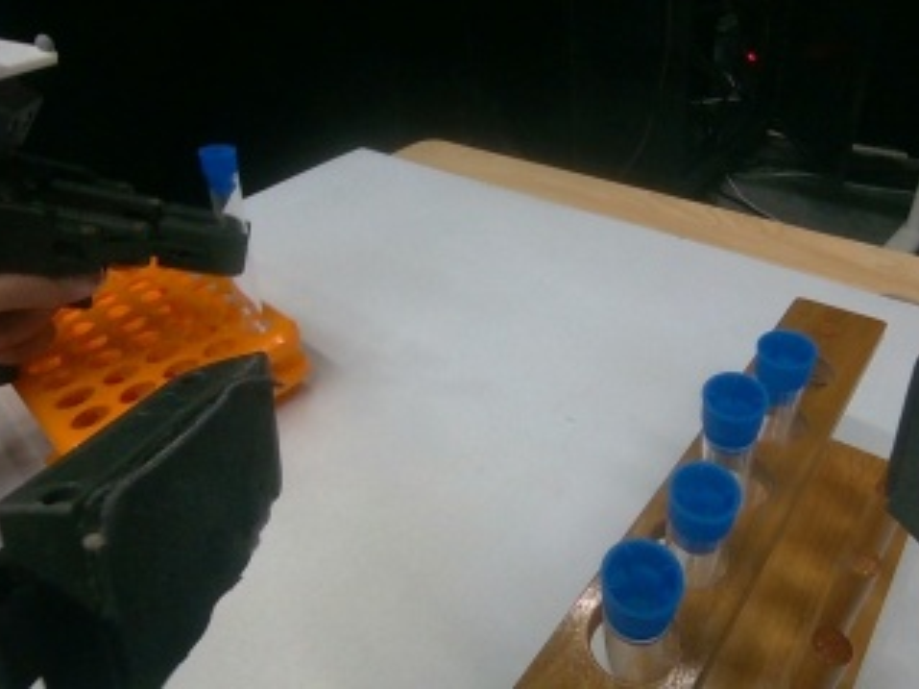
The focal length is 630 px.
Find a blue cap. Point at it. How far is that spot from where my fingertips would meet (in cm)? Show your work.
Where the fingertips would meet: at (567, 379), depth ~ 11.2 cm
Blue cap: at (638, 572), depth ~ 12.7 cm
Ahead = object depth - fingertip depth = 12.7 - 11.2 = 1.5 cm
Right of the fingertips ~ 1.6 cm
Down from the fingertips ~ 4.0 cm
Distance = sqrt(ahead**2 + right**2 + down**2) = sqrt(1.5**2 + 1.6**2 + 4.0**2) = 4.6 cm
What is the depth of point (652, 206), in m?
0.57
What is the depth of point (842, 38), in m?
1.51
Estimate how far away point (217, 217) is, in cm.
31.9
